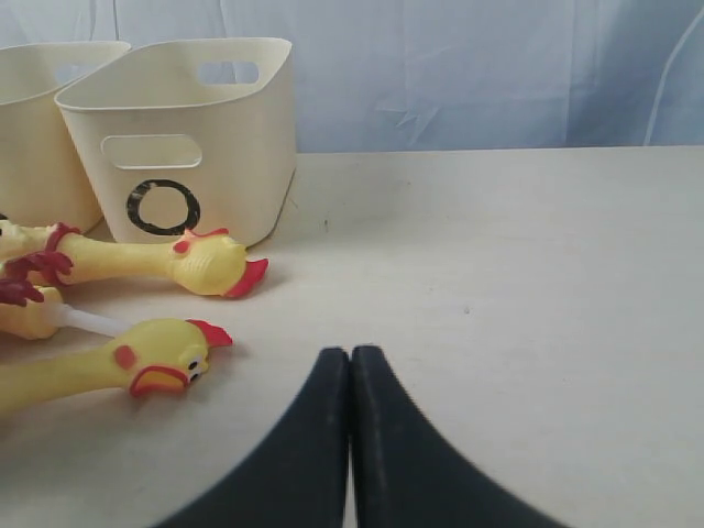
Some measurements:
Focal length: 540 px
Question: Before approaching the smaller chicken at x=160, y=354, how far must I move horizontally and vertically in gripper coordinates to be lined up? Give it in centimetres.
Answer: 11.6 cm to the left, 11.3 cm down

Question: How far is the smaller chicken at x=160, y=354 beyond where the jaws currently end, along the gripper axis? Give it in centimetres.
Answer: approx. 19.5 cm

